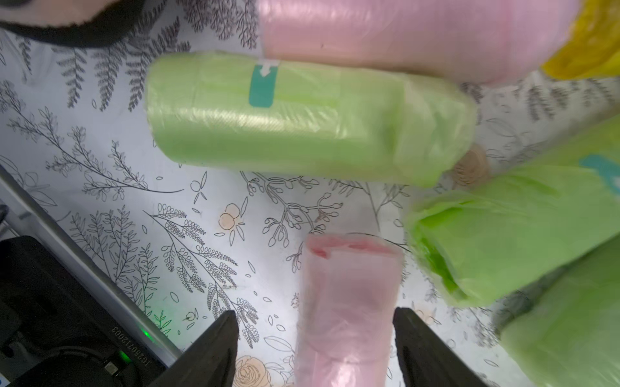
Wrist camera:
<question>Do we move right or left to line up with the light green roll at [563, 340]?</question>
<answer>My answer: right.</answer>
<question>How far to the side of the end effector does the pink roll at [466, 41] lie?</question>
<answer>About 0.068 metres to the right, I think.</answer>
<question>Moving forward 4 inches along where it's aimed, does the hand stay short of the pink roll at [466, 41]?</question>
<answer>No.</answer>
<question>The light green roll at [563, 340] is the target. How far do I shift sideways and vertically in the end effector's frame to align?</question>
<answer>Move 0.138 metres to the right and 0.034 metres down.</answer>
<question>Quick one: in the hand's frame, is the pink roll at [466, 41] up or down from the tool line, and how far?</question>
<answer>In the gripper's frame, the vertical correction needed to align with the pink roll at [466, 41] is 0.101 metres up.</answer>
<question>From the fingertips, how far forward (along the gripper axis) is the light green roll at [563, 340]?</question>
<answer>The light green roll at [563, 340]: 0.011 metres.</answer>
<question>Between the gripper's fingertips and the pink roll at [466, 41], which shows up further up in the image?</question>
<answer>In the image, the pink roll at [466, 41] appears further up.</answer>
